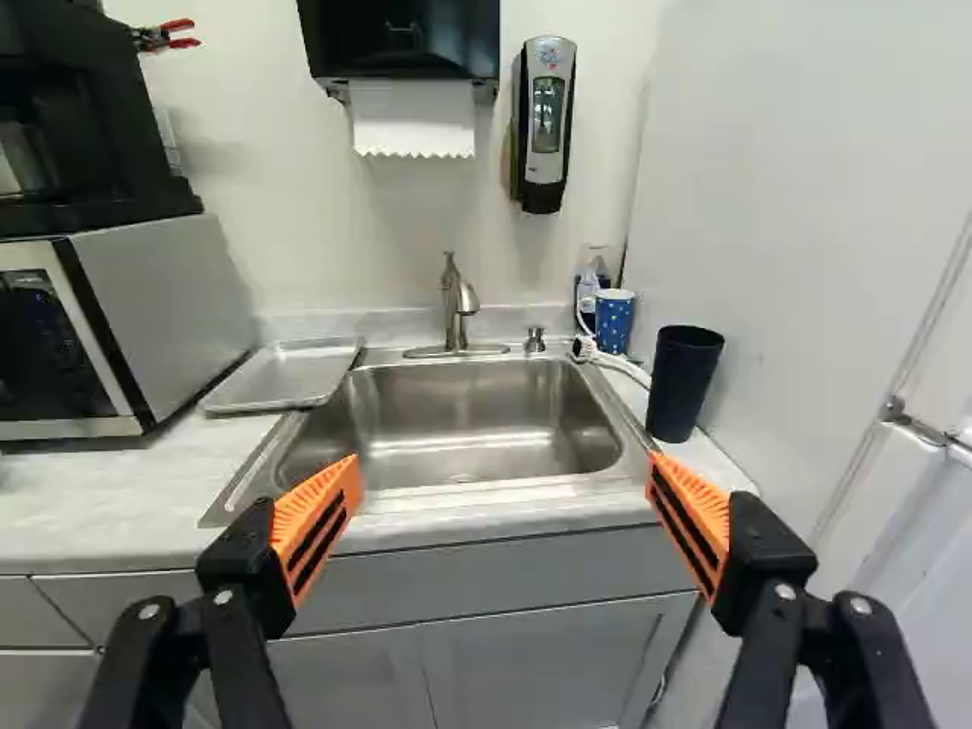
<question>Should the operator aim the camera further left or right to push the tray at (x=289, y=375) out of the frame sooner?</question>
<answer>right</answer>
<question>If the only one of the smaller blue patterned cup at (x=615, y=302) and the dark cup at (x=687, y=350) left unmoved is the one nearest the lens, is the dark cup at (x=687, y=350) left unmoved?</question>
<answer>yes</answer>
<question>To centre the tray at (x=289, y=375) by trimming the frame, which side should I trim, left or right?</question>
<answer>right</answer>
